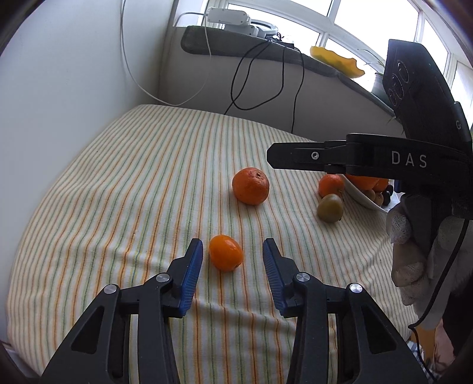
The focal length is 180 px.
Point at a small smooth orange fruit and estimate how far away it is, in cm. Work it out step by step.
Location: (225, 252)
Edge pixels: (213, 237), (236, 267)
Size in pixels = √((236 - 213)² + (267 - 237)²) = 38 px
Physical size ≈ 2.8 cm
Depth = focal length · physical size / size in pixels = 180 · 2.8 / 38 = 13.3 cm
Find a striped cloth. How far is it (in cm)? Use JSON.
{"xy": [150, 185], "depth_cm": 17.1}
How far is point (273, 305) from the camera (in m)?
0.12
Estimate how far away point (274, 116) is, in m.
0.47
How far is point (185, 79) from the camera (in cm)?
39.4
